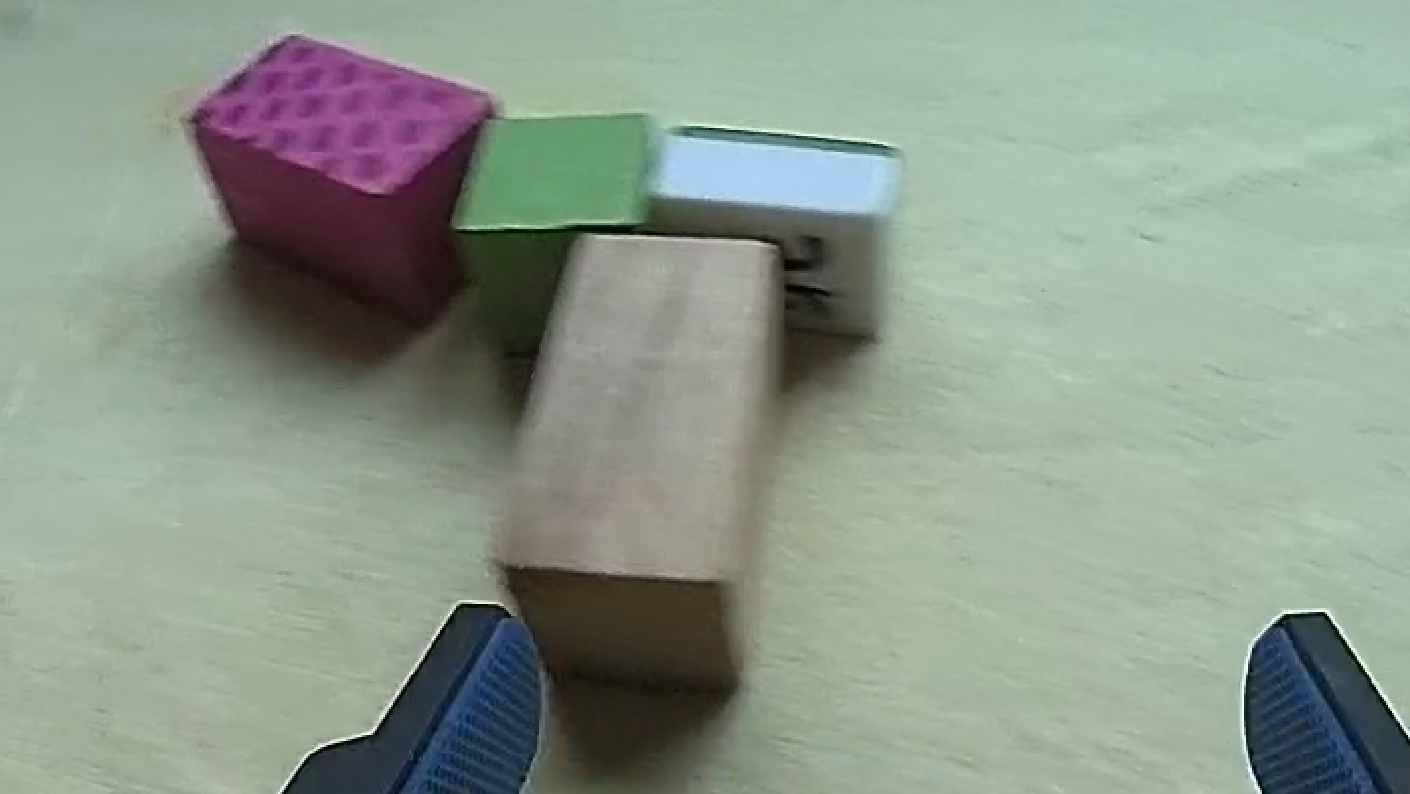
The distance from the magenta dotted block located at (340, 155) to the white block located at (822, 200) is 3 inches.
The camera depth at the magenta dotted block located at (340, 155) is 7 inches.
As for the wooden block located at (636, 494) and the green cube, the farther away is the green cube.
